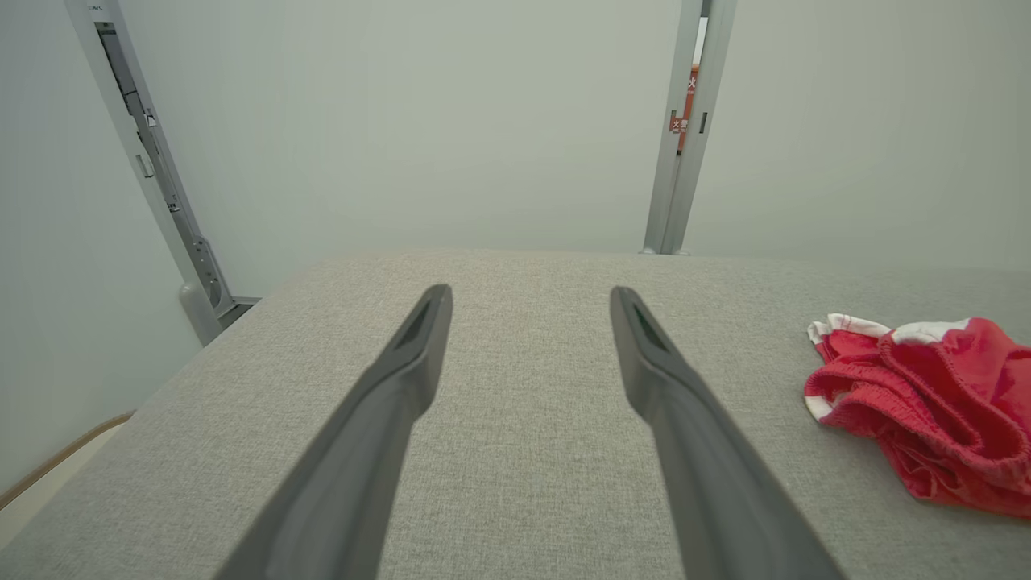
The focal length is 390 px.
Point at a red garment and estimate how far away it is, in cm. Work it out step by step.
Position in the image: (921, 385)
Edge pixels: (916, 496), (921, 323)
Span in pixels = sqrt((921 - 916)**2 + (496 - 323)**2) = 173 px
Actual span ~ 10.2 cm
Distance from the camera = focal length * actual span / span in pixels = 390 * 10.2 / 173 = 23.0 cm
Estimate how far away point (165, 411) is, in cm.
28.8
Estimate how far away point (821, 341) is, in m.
0.316
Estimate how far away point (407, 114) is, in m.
0.708
